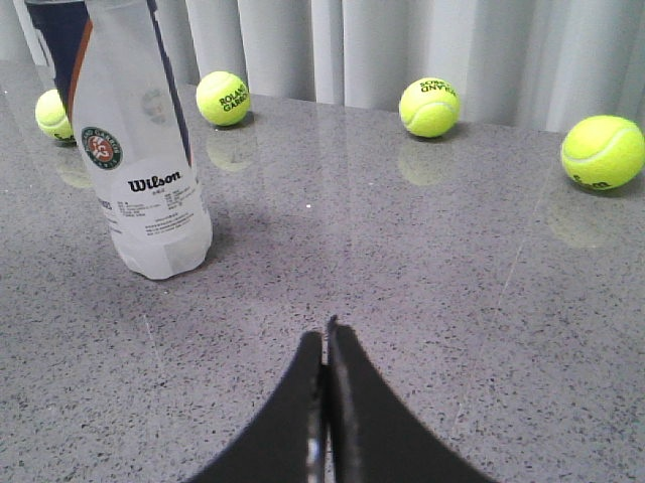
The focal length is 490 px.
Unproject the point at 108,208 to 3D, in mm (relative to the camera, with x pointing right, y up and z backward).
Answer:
(-150, 15, -354)

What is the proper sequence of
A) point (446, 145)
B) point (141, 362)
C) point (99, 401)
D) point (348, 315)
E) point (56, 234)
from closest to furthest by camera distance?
1. point (99, 401)
2. point (141, 362)
3. point (348, 315)
4. point (56, 234)
5. point (446, 145)

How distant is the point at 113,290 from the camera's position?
0.383m

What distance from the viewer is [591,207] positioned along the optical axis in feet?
1.465

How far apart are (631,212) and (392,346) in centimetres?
26.7

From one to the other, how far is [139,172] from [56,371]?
138 millimetres

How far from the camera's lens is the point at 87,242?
0.442 m

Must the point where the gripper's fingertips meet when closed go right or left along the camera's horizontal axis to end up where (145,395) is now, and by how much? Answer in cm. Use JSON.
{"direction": "left", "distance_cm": 10.7}

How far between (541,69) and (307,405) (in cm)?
62.1

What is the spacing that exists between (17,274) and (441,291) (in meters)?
0.337

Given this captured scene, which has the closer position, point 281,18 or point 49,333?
point 49,333

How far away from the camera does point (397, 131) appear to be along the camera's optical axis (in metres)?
0.616

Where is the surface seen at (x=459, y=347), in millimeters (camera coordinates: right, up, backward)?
(89, -75, -316)

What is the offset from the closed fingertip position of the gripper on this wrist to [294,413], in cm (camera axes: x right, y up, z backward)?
(-0.7, 0.3, 3.8)

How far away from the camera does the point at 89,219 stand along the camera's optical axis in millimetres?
473

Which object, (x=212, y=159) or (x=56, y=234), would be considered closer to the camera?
(x=56, y=234)

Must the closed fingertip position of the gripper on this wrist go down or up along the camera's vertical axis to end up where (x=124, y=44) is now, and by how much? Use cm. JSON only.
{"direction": "up", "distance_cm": 13.9}

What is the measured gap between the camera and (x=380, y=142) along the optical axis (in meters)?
0.592

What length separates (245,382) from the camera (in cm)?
30.3

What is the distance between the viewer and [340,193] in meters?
0.493

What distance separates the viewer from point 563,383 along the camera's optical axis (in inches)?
11.42

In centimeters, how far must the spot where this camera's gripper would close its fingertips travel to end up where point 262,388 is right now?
19.6

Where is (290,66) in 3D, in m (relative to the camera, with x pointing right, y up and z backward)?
(-0.042, 0.239, -0.730)

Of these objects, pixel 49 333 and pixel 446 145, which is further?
pixel 446 145

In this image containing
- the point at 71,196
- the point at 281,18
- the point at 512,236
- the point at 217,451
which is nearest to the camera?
the point at 217,451

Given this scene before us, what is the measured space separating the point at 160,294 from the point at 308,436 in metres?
0.328

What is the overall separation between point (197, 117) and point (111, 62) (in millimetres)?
406
